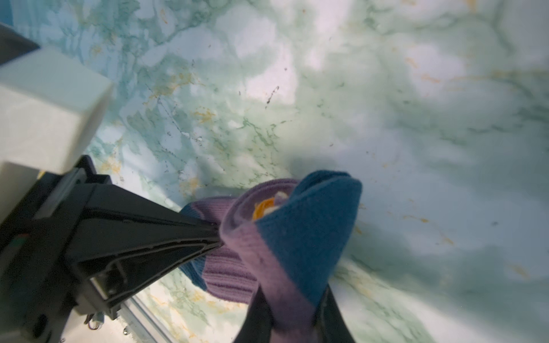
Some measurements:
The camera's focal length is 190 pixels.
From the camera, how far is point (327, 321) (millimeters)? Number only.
61
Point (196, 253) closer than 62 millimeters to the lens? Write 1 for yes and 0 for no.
0
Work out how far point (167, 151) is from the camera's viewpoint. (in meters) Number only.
0.178
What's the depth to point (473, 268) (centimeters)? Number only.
8.4
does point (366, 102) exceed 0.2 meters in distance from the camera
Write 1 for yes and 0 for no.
0
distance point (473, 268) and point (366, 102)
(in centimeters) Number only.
8.4
